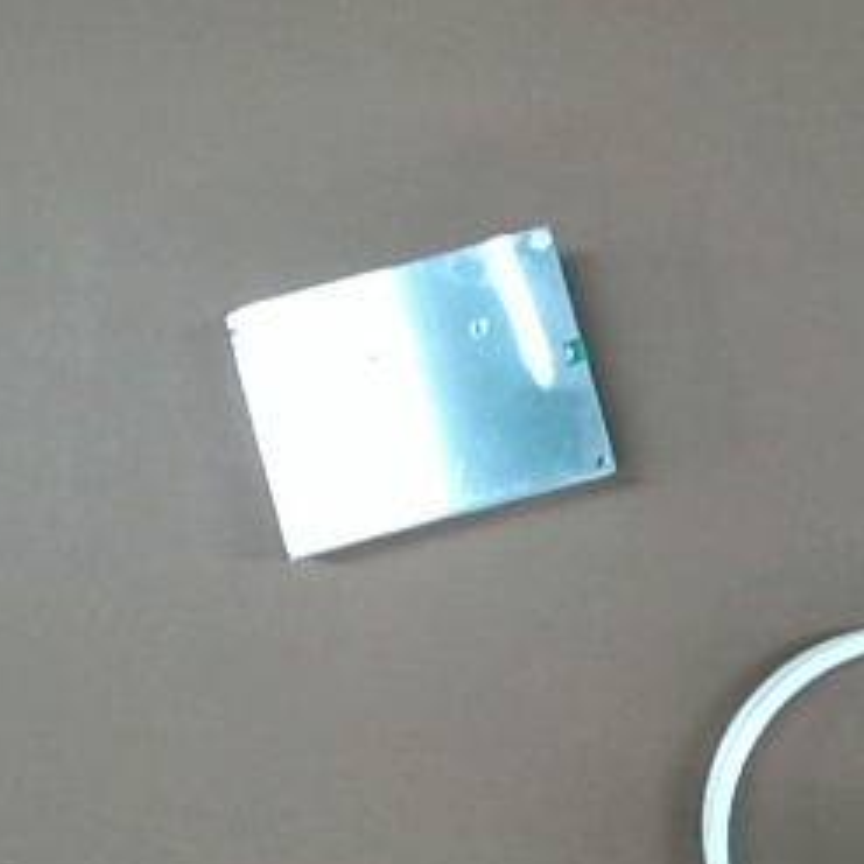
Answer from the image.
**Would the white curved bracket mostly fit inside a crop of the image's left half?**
no

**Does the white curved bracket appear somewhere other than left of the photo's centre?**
yes

